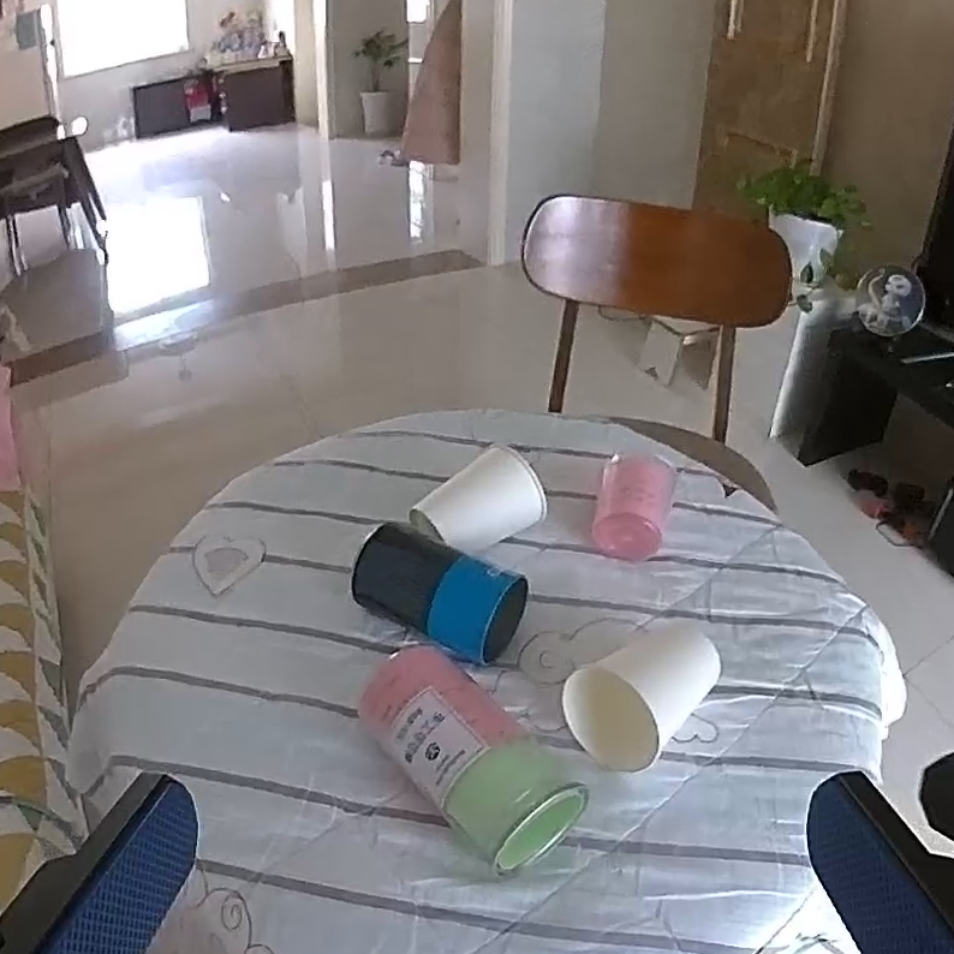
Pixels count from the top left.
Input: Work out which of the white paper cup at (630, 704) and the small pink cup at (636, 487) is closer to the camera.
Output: the white paper cup
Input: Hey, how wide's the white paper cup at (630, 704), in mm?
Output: around 59 mm
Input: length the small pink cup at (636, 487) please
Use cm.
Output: around 8.3 cm
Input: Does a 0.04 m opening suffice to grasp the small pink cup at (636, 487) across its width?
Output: no
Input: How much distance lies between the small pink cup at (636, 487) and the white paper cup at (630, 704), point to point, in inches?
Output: around 8.2 in
